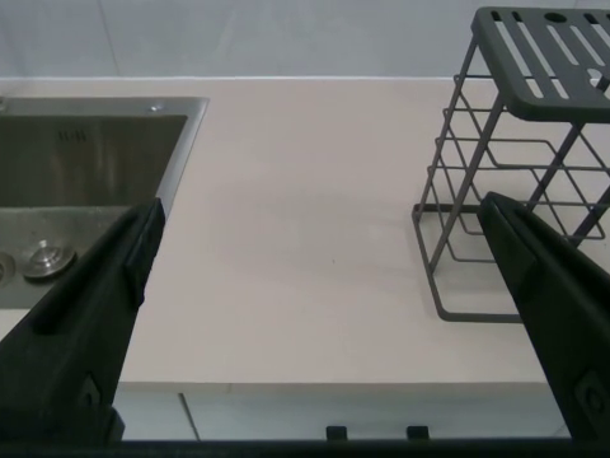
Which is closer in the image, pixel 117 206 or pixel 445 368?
pixel 445 368

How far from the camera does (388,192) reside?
503 mm

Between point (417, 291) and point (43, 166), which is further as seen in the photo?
point (43, 166)

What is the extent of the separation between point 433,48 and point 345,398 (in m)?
0.630

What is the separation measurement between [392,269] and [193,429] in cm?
25.1

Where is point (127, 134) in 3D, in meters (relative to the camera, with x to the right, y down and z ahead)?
(-0.279, -0.148, 0.641)

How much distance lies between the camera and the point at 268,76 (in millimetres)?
747

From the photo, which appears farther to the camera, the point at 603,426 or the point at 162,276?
the point at 162,276

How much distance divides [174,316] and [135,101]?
444mm

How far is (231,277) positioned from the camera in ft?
1.304

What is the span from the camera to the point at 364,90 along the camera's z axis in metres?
0.713

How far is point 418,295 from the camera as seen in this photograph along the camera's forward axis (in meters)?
0.388

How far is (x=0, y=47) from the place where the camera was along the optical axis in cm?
69.1

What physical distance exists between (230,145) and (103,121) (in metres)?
0.222

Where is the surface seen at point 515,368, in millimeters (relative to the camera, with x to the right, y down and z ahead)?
(170, 113, 337)

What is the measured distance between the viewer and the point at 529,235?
0.362ft

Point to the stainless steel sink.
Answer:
(43, 108)

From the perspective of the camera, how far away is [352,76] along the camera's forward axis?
0.752 metres

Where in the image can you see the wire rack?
(583,57)
